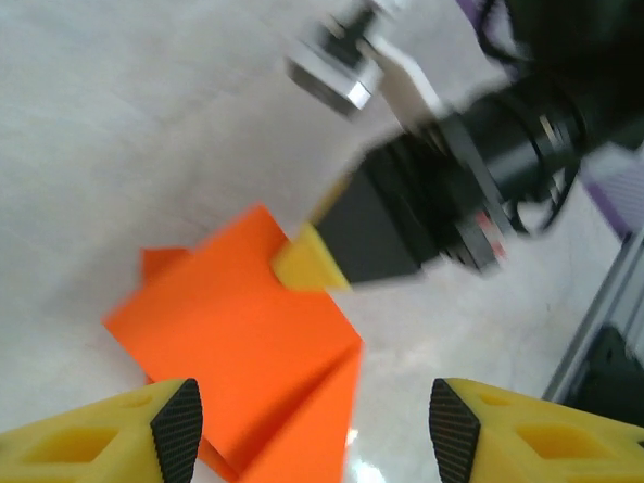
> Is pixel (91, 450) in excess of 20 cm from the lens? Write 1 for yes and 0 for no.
0
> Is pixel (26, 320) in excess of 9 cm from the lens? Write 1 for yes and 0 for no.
1
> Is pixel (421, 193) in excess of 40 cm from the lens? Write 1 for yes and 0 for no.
0
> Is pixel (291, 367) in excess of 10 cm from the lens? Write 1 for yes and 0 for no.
1
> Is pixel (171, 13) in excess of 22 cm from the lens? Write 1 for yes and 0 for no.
1
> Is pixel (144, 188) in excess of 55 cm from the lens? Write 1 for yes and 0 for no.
0
